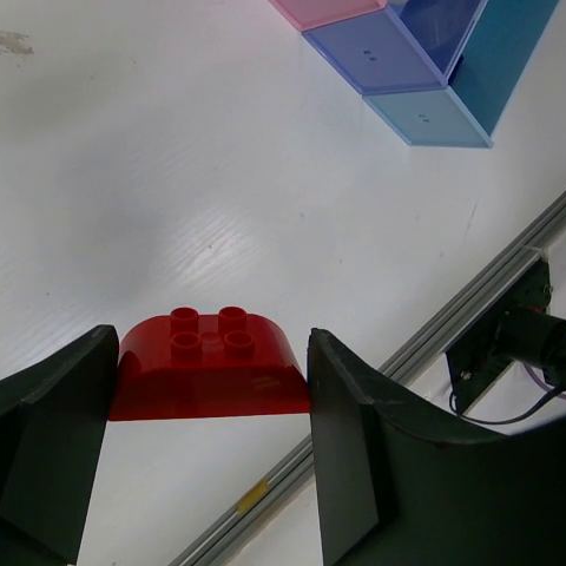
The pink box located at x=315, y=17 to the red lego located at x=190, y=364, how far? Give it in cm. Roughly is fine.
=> 26 centimeters.
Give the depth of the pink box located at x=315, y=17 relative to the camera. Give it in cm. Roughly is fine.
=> 30 centimeters.
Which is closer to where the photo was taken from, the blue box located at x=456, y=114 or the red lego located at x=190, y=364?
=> The red lego.
